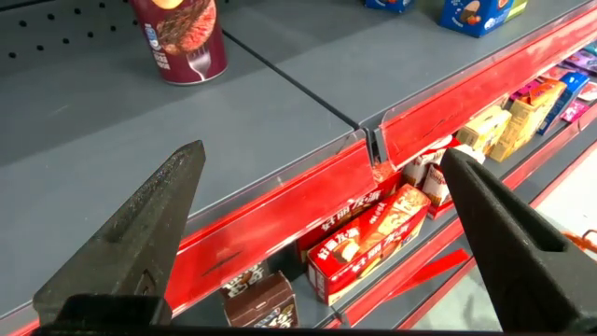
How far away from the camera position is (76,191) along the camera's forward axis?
7.83 inches

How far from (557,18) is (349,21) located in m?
0.237

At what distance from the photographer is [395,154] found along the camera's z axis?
0.833 ft

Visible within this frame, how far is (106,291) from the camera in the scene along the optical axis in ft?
0.217

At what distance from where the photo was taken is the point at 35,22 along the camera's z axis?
0.961 ft

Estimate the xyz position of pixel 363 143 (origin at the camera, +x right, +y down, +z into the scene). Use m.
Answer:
(0.051, -0.022, 0.231)

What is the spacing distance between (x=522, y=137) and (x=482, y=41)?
0.505m

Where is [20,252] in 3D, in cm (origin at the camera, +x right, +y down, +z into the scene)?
(-15.4, 4.5, 17.1)

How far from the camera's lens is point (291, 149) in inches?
8.28

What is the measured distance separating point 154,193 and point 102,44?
0.317 metres

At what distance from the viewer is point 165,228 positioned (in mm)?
91

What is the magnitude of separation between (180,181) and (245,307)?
360 mm

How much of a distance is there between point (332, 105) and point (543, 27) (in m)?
0.287

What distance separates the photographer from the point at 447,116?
28.1cm

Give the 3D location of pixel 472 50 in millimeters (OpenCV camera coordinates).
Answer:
(177, -121, 304)

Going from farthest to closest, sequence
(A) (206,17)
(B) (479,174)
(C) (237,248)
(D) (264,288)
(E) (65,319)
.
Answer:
(D) (264,288) > (A) (206,17) > (C) (237,248) > (B) (479,174) > (E) (65,319)

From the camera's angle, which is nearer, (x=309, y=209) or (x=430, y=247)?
(x=309, y=209)

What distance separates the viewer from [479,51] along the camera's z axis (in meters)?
0.304

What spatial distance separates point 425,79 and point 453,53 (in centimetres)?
6.3

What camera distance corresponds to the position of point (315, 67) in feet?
0.930

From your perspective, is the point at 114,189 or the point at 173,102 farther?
the point at 173,102

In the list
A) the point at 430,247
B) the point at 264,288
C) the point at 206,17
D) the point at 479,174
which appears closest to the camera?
the point at 479,174

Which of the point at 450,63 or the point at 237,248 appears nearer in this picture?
the point at 237,248
